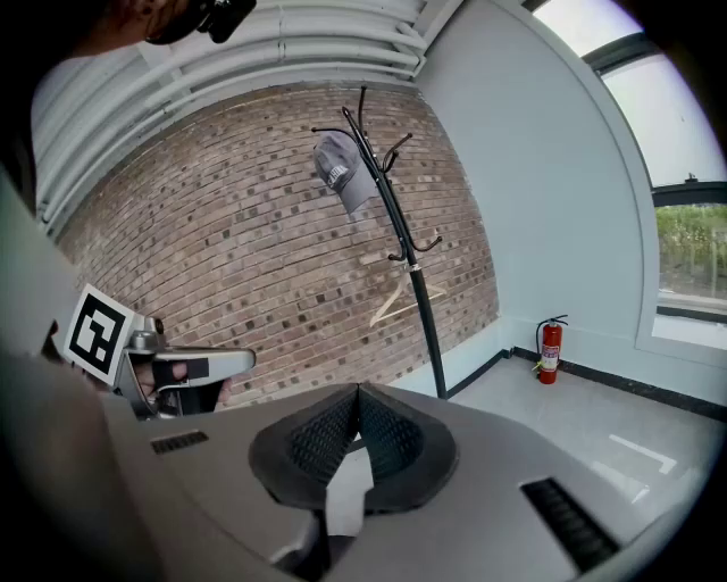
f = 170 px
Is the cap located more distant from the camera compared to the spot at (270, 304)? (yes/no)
no
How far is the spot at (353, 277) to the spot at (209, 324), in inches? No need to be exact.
Approximately 32 inches.
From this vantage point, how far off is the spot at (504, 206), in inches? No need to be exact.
Somewhere near 36 inches.
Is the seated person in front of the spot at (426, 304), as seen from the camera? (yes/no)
I can't see the seated person here.
